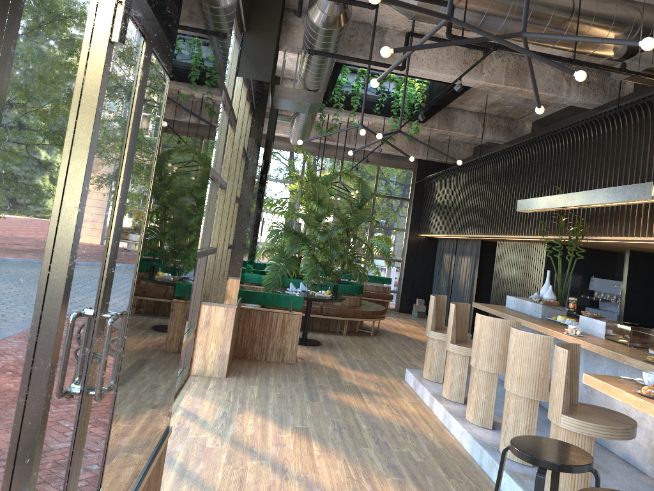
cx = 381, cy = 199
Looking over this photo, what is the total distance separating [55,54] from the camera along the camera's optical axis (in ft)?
4.42

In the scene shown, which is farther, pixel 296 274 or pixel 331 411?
pixel 296 274

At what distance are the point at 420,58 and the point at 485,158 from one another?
2.58 metres

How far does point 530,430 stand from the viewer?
167 inches

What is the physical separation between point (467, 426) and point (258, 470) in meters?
1.97

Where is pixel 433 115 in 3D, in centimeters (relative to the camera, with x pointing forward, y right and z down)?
(1010, 94, -151)

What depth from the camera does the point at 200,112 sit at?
6.29ft

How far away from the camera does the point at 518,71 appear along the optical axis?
7.71 m

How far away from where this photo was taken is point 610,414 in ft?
12.3

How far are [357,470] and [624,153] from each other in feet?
14.7

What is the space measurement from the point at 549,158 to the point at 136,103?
24.2 feet

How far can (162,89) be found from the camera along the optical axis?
54.6 inches

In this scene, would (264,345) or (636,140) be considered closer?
(636,140)

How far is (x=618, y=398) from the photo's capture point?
291 centimetres

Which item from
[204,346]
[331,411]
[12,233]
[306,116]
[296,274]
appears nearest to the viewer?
[12,233]

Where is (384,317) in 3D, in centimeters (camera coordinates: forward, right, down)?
(1058, 6, 219)

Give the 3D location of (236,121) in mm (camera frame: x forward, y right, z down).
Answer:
(6280, -1601, -866)

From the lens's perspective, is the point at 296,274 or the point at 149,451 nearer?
the point at 149,451

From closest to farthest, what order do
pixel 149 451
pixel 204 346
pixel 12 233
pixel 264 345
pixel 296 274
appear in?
pixel 12 233 → pixel 149 451 → pixel 204 346 → pixel 264 345 → pixel 296 274

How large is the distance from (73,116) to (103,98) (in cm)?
8

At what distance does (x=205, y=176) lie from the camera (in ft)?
7.50

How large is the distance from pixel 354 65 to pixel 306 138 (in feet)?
12.0

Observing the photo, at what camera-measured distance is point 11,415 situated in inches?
50.7
